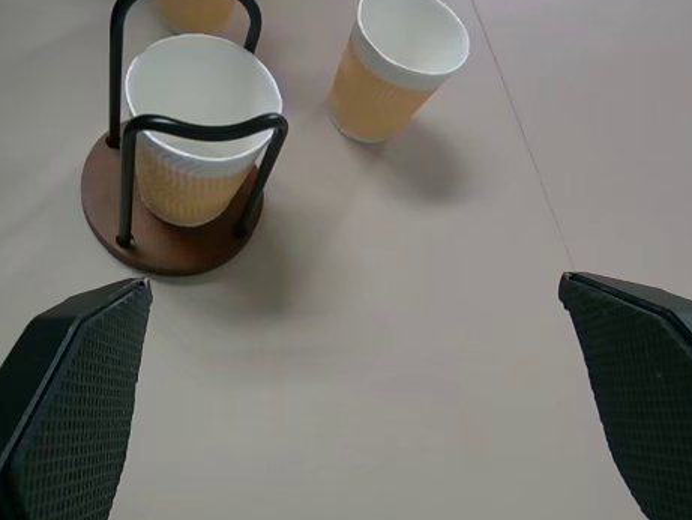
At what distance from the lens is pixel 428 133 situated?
0.439 m

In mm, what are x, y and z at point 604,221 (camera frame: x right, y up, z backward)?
(196, 30, -470)

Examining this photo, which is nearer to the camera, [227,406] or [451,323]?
[227,406]

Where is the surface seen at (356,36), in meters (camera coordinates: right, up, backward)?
(0.006, 0.130, -0.341)

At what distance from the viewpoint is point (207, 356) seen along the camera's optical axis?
0.318m

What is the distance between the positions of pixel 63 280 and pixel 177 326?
0.213ft

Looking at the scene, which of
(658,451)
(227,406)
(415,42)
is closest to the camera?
(658,451)

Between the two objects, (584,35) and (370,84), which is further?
(584,35)

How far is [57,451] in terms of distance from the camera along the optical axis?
6.6cm

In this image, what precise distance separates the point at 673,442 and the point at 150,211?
0.963ft

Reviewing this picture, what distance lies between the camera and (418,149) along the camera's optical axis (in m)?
0.429

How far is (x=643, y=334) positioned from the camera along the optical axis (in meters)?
0.086

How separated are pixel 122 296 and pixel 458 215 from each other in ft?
1.151

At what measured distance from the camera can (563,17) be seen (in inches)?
21.83

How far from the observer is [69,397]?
2.73 inches

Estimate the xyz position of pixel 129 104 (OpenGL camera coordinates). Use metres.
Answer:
(-0.093, 0.067, -0.246)

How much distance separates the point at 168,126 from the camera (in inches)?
8.77

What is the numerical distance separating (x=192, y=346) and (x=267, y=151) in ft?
0.387

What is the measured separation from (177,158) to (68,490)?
20.2 centimetres

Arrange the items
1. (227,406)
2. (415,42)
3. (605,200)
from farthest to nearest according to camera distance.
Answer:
(605,200), (415,42), (227,406)

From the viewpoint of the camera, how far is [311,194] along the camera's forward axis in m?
0.382

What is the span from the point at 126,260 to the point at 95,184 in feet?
0.159
